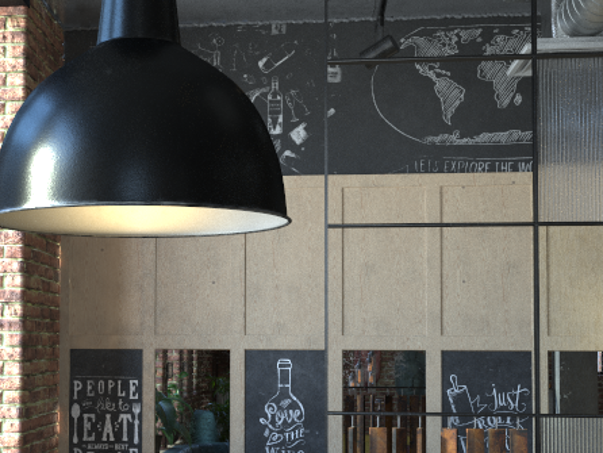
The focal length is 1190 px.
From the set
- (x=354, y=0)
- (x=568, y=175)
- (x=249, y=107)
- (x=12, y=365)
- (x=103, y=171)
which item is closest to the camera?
(x=103, y=171)

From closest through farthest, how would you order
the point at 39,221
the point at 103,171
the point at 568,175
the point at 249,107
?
the point at 103,171
the point at 249,107
the point at 39,221
the point at 568,175

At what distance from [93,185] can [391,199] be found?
435cm

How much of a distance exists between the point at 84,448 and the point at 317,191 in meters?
1.76

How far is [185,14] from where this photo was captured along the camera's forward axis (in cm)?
601

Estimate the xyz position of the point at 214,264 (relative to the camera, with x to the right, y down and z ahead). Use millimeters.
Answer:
(-444, 192, 6047)

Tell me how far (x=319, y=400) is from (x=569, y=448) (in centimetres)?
193

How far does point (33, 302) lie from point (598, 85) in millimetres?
2632

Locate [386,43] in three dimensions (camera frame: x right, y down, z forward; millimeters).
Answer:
(366, -815, 5490)

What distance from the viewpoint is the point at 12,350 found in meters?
5.21

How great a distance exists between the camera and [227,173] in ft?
6.09

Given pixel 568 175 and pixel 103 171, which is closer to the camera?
pixel 103 171

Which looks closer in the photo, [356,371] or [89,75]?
[89,75]

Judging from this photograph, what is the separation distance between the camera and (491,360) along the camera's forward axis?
5991 millimetres

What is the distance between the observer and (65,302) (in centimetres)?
603

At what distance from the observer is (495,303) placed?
6.02 m

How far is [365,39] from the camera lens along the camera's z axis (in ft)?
20.3

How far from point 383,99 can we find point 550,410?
174 cm

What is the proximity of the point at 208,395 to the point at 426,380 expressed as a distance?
1.08 m

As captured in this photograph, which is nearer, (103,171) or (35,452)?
(103,171)

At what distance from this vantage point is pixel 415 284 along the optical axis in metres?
6.03

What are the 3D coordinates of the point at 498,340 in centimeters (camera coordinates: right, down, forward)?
(95, 56, 599)

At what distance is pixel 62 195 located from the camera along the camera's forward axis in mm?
1801
